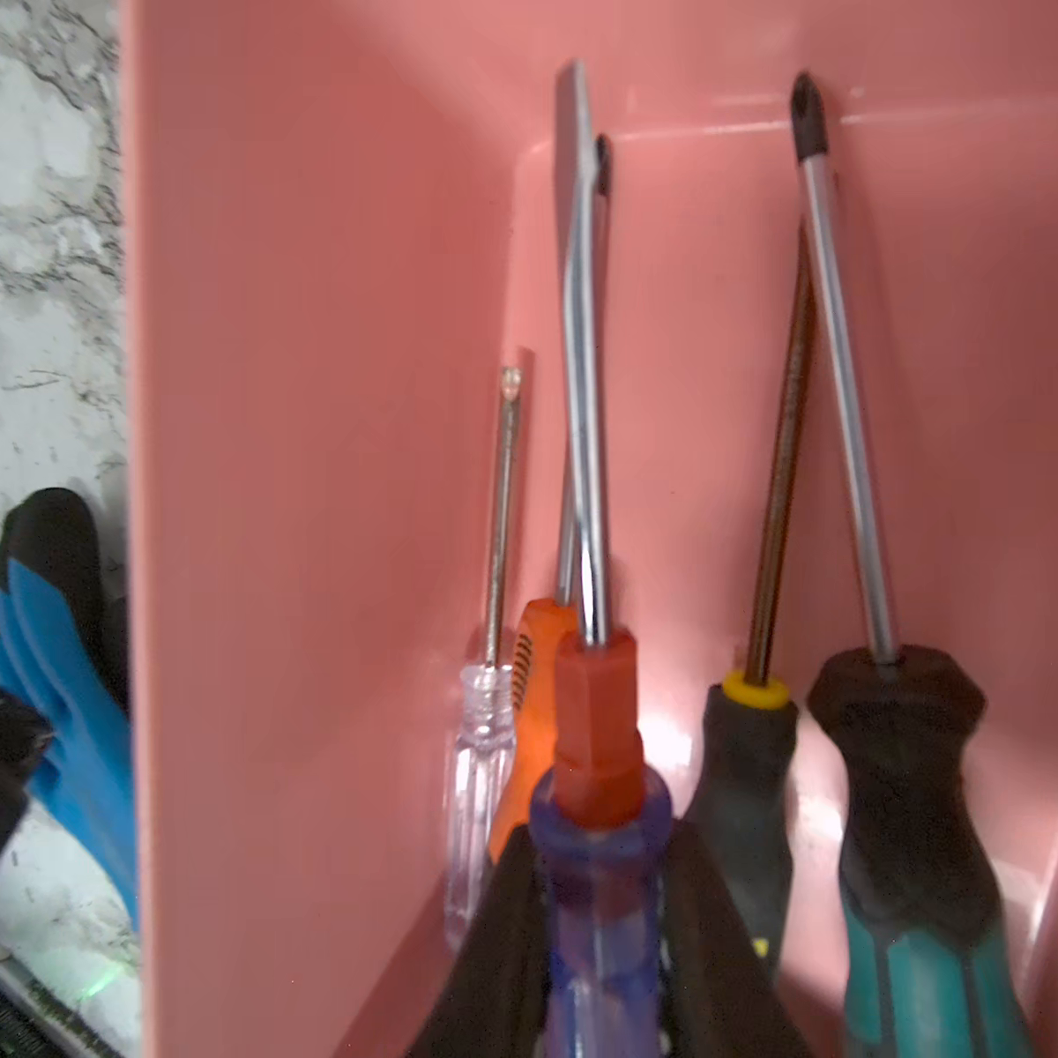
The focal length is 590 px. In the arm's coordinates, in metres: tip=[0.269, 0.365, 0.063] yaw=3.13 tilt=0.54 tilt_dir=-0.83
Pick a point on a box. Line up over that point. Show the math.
Box: at (335, 367)
Where the gripper would land: (671, 733)
Gap right in the image ≈ -0.047 m
Gap up in the image ≈ 0.075 m
Image right, in the arm's axes = (cos(yaw), sin(yaw)) = (cos(3.13), sin(3.13)) = (-1.000, 0.012)
Image up, in the arm's axes = (-sin(yaw), cos(yaw)) = (-0.012, -1.000)
Move = gap right · image right + gap up · image up = -0.047 · (-1.000, 0.012) + 0.075 · (-0.012, -1.000) = (0.046, -0.076) m
Target = tip + move = (0.269, 0.365) + (0.046, -0.076) = (0.315, 0.289) m
Length of the move = √(0.046² + (-0.076)²) = 0.089 m
Lined up before the move (within 0.02 m)? 0.089 ≥ 0.02, so no
